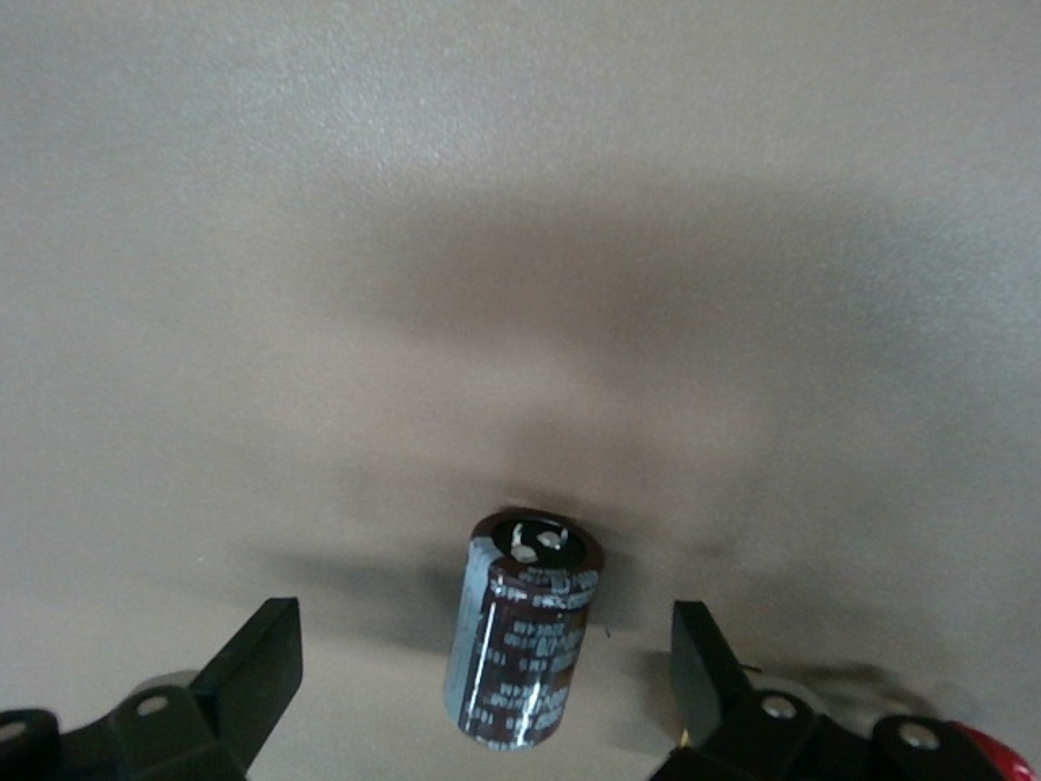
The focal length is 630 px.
**Quick one: is the dark maroon capacitor @ 532,568 under 2 in wide? True or false?**
True

**how long is the dark maroon capacitor @ 532,568 actually, not in the image
[inches] Number only.**
2.1

**How far is the dark maroon capacitor @ 532,568 from where the picture was taken? [inches] Number only.**
5.3

